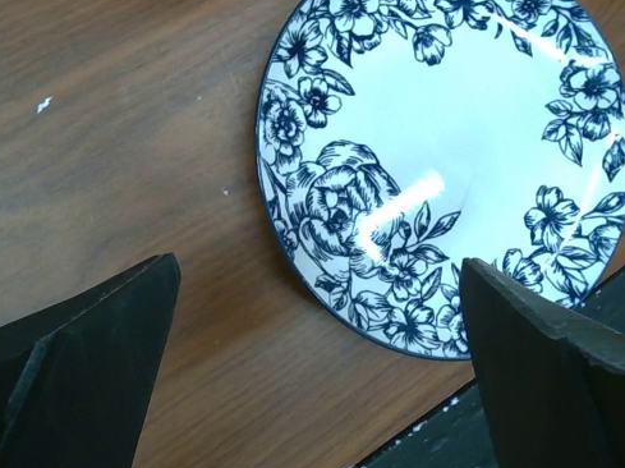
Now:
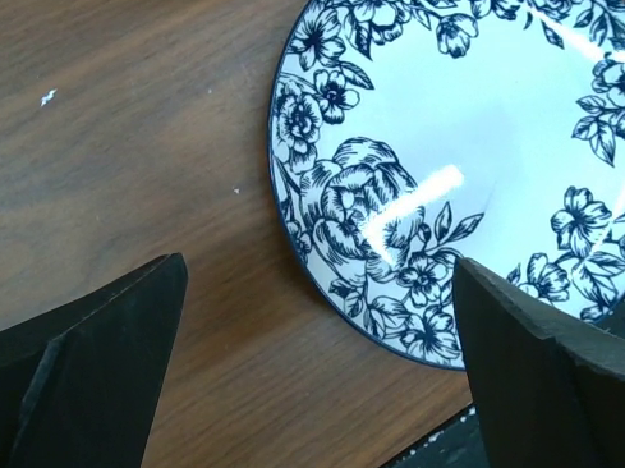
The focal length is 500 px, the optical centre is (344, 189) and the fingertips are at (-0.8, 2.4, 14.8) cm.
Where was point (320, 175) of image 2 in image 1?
[305, 176]
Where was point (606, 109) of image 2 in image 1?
[573, 112]
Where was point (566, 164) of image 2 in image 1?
[537, 164]
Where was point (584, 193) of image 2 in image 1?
[555, 192]
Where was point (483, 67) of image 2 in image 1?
[457, 73]
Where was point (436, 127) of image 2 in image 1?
[414, 130]
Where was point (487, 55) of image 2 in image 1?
[461, 62]
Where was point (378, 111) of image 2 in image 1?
[359, 116]
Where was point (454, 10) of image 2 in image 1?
[429, 21]
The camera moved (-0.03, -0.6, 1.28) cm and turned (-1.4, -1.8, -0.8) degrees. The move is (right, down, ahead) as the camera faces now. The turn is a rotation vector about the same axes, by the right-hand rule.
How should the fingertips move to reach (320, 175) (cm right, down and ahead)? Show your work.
Same point in image 1: (305, 176)
Lens distortion: small
With the camera's turn undone = (305, 176) rotated by (1.4, 1.8, 0.8) degrees = (321, 163)
Parallax in y = 163 - 175 = -12 px
Pixels from centre = 163 - 189 = -26 px
Depth = (focal length * move down - pixels from centre * move ahead) / parallax = (500 * (-0.6) - (-26) * 1.28) / (-12) = (-300 - (-33.28)) / (-12) = -266.72 / (-12) = 22.2 cm
Right of the camera = (x - centre x) * depth / focal length = (320 - 344) * 22.2 / 500 = -1.1 cm
Down from the camera = (y - centre y) * depth / focal length = (175 - 189) * 22.2 / 500 = -0.6 cm
From the fingertips = (right, down, depth) - fingertips = (-1.1, -0.6, 22.2) - (-0.8, 2.4, 14.8) = (-0.3, -3.0, 7.4) cm
Between the fingers? no
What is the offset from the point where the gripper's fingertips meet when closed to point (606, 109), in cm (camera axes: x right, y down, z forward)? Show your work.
Same point in image 1: (573, 112)
Lens distortion: small
With the camera's turn undone = (573, 112) rotated by (1.4, 1.8, 0.8) degrees = (594, 102)
Parallax in x = 594 - 606 = -12 px
Pixels from centre = 594 - 344 = 250 px
Depth = (focal length * move right - pixels from centre * move ahead) / parallax = (500 * (-0.03) - 250 * 1.28) / (-12) = (-15 - 320) / (-12) = -335 / (-12) = 27.9 cm
Right of the camera ≈ 14.8 cm
Down from the camera ≈ -4.5 cm
From the fingertips = (right, down, depth) - fingertips = (14.8, -4.5, 27.9) - (-0.8, 2.4, 14.8) = (15.6, -6.9, 13.1) cm
Between the fingers? no
